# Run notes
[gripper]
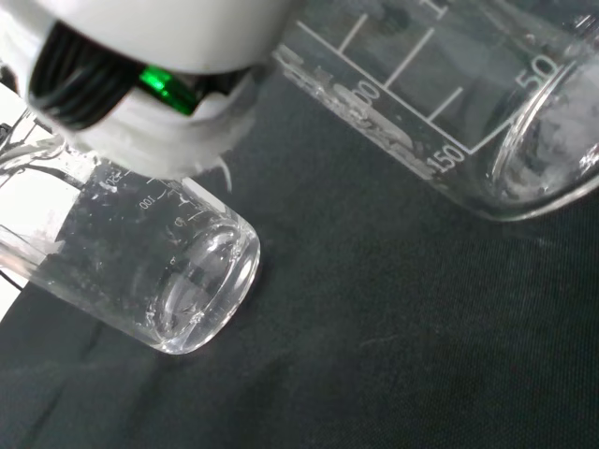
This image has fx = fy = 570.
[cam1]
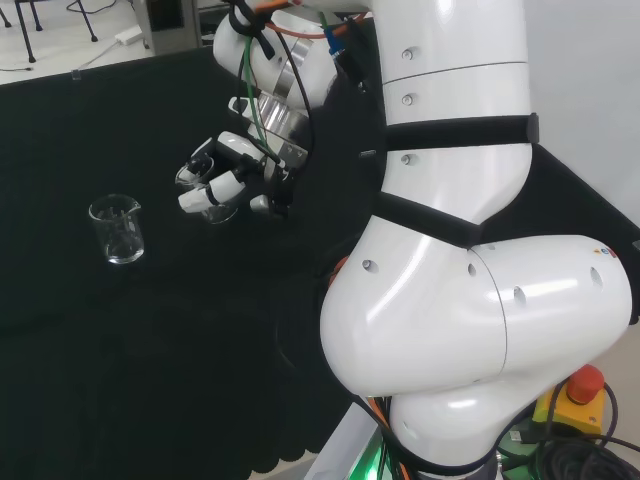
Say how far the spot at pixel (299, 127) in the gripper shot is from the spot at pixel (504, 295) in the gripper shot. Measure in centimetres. 16.6 centimetres
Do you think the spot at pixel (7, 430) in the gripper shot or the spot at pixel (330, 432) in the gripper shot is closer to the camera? The spot at pixel (330, 432) in the gripper shot is the nearer one.
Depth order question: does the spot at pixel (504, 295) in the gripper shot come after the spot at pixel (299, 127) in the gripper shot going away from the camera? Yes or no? no
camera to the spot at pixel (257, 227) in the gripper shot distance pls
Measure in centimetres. It's 24.7 centimetres away.
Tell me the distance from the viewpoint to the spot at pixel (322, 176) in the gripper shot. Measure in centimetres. Depth: 23.4 centimetres.
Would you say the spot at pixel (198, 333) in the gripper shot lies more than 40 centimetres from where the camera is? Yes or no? no
